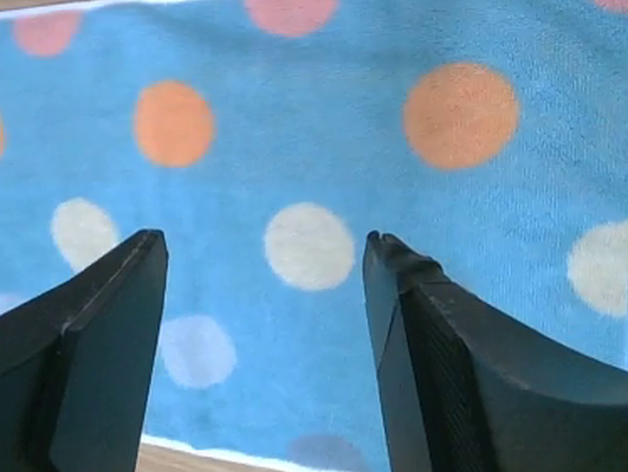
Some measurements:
Q1. Would the hand remain short of the blue towel @ column 471, row 104 following a 20 cm forward move along its axis? Answer in JSON.
A1. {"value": false}

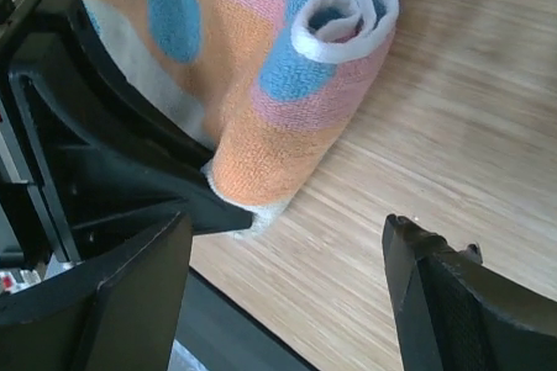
Q2. Would the hand remain short of the cloth @ column 236, row 9 following a 6 cm forward move along its axis? Answer in JSON.
A2. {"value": true}

